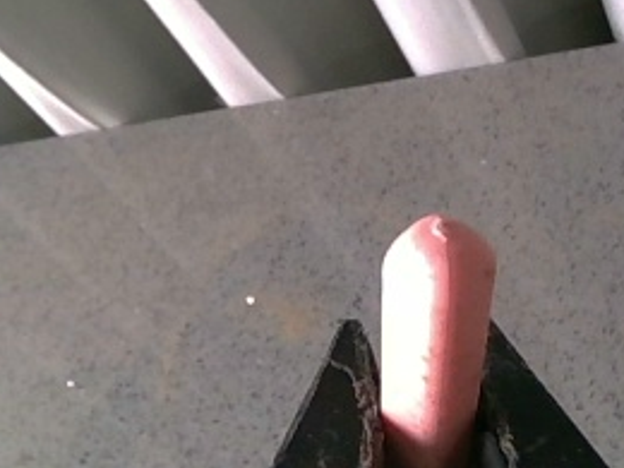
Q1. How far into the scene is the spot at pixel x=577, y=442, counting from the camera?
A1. 3.2 inches

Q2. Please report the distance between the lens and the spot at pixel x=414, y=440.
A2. 3.6 inches

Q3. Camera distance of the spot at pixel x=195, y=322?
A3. 21.9 inches

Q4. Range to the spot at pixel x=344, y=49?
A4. 24.9 inches

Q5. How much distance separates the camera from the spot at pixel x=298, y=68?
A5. 24.8 inches

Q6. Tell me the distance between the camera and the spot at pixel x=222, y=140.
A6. 25.0 inches

